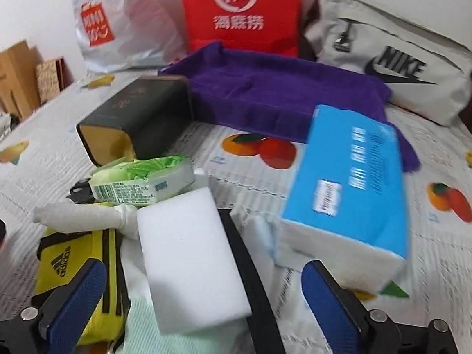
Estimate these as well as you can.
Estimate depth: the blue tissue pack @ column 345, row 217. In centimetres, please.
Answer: 13.2 centimetres
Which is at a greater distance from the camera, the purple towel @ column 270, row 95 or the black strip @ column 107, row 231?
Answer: The purple towel
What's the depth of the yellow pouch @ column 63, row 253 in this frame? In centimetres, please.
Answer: 15.6 centimetres
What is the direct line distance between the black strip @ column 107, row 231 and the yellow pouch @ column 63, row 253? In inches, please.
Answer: 1.5 inches
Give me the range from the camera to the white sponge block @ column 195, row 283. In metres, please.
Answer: 0.127 metres
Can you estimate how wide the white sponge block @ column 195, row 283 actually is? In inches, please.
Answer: 1.9 inches
